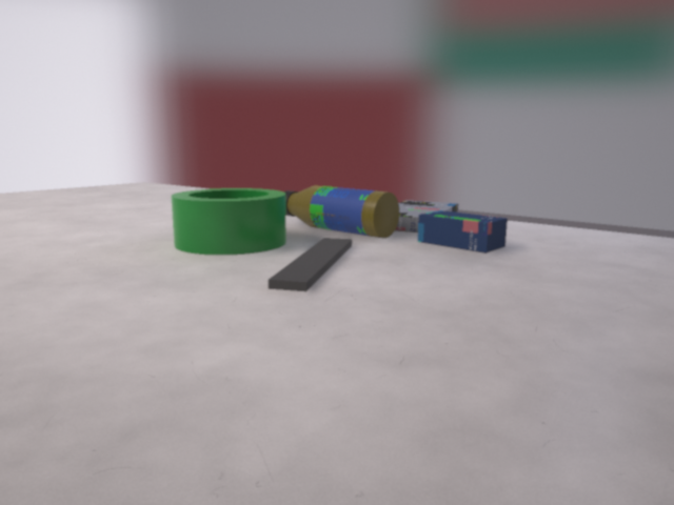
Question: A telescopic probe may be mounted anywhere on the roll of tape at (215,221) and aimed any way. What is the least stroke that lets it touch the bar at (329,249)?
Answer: ~3.6 cm

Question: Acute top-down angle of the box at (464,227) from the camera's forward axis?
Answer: ~48 deg

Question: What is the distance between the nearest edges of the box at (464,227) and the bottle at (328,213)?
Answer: ~3.5 cm

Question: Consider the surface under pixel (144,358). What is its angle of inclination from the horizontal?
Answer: ~0 deg

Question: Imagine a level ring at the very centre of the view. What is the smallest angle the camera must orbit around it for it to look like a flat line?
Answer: ~13 deg

